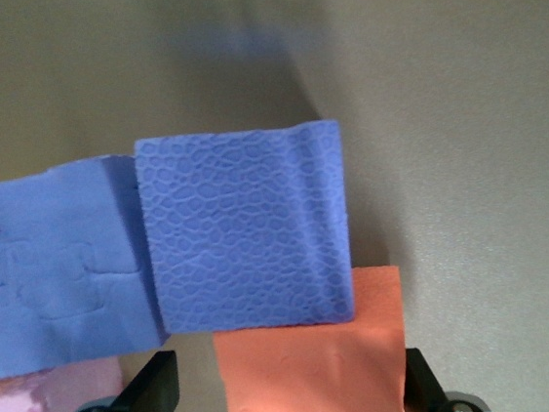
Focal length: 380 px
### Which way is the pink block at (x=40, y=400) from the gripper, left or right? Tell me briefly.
In this image, the pink block at (x=40, y=400) sits on the gripper's left.

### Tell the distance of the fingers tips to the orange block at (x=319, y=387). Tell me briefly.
Measured at the fingertips, my distance to the orange block at (x=319, y=387) is 47 millimeters.

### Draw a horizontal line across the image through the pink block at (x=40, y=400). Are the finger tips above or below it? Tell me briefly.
The finger tips appear above the pink block at (x=40, y=400) in the image.

